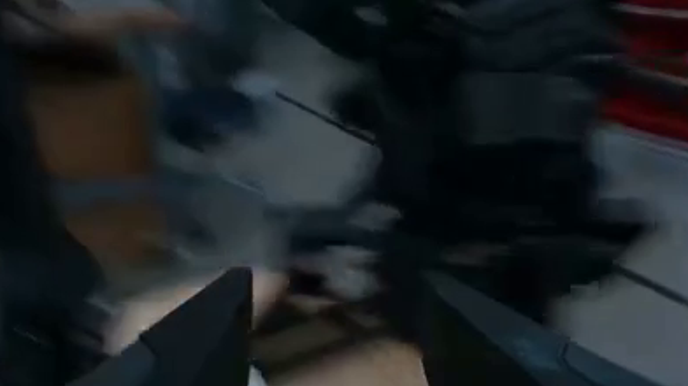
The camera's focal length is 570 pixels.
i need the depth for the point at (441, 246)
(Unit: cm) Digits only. 26.9
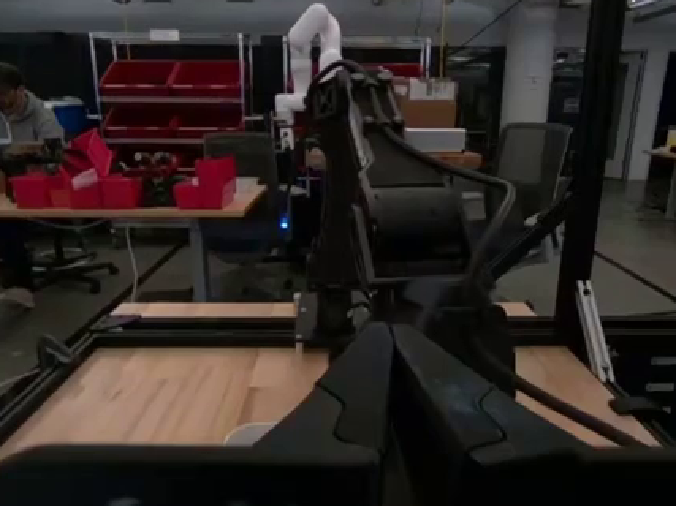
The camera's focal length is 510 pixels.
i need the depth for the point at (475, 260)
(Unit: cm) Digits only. 31.3
